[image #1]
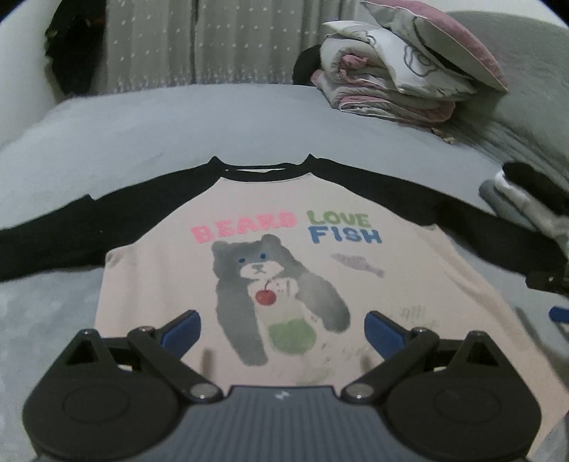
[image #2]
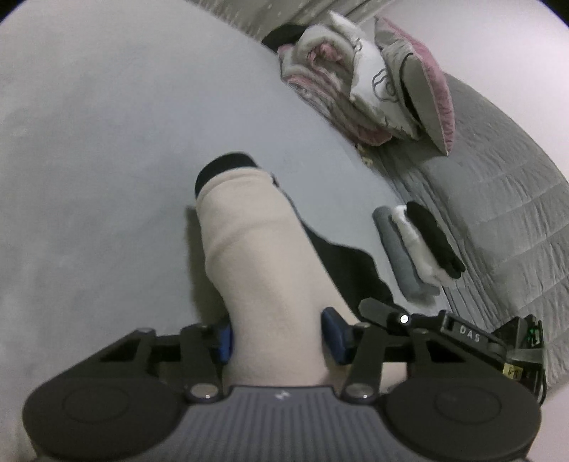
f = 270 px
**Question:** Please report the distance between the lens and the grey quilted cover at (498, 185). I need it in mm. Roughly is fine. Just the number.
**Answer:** 663

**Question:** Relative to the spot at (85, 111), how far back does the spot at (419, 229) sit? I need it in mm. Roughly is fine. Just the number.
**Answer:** 304

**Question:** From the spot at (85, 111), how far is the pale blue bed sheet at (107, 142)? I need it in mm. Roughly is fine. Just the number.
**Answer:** 44

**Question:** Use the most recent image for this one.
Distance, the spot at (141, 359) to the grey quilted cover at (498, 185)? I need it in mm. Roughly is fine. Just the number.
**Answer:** 1010

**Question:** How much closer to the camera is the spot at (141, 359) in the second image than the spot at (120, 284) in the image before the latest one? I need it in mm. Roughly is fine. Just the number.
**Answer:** 124

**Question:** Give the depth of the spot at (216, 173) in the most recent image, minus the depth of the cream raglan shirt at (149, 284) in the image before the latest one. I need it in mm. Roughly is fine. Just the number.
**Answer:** -35

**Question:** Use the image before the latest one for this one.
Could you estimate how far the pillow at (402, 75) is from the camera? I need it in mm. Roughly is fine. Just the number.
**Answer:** 646

